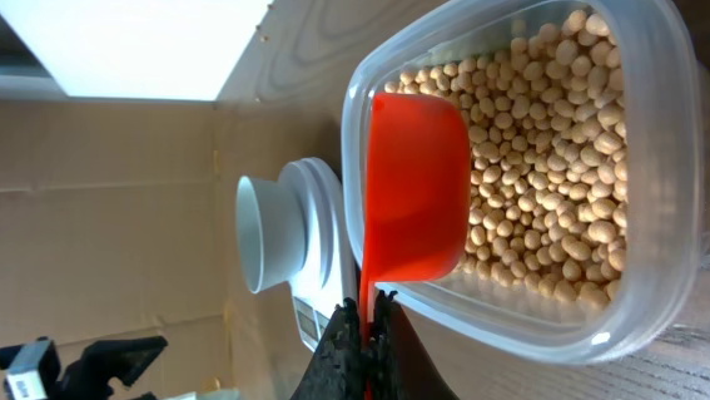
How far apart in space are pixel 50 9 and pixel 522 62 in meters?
0.715

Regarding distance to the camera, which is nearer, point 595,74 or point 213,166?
point 595,74

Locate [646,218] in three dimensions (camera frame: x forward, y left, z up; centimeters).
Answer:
(9.0, -6.5, -0.4)

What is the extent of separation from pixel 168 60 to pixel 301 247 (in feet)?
2.046

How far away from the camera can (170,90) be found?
1020mm

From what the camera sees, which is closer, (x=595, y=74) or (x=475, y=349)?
(x=595, y=74)

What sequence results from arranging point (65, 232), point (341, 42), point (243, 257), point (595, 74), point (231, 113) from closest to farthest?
point (595, 74) < point (341, 42) < point (243, 257) < point (231, 113) < point (65, 232)

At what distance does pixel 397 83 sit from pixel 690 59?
125 mm

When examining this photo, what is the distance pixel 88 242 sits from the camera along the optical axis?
1018 mm

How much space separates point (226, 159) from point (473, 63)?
92.5 cm

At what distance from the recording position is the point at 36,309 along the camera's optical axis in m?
0.978

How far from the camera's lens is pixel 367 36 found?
1.116 feet

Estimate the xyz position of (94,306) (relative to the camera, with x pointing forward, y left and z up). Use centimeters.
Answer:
(102.7, 65.8, -26.9)

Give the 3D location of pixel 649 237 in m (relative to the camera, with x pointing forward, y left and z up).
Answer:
(0.090, -0.066, -0.008)

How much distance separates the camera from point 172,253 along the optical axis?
110.0 cm

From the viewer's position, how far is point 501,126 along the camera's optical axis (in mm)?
155

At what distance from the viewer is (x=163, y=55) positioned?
30.73 inches

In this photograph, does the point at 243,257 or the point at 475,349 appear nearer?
the point at 475,349

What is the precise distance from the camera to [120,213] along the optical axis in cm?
104.7

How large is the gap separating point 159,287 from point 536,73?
3.768ft

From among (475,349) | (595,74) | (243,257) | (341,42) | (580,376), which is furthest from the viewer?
(243,257)

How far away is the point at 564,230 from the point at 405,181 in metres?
0.073

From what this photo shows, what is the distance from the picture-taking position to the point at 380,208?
9.7 cm
